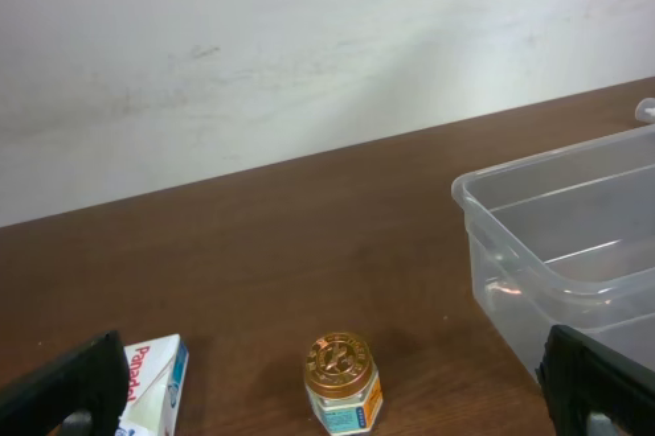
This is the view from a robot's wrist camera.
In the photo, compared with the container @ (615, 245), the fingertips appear lower.
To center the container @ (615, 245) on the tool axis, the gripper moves 22.9cm right and 11.7cm down.
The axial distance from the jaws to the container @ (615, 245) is 23.0cm.
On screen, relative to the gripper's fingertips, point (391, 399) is lower.
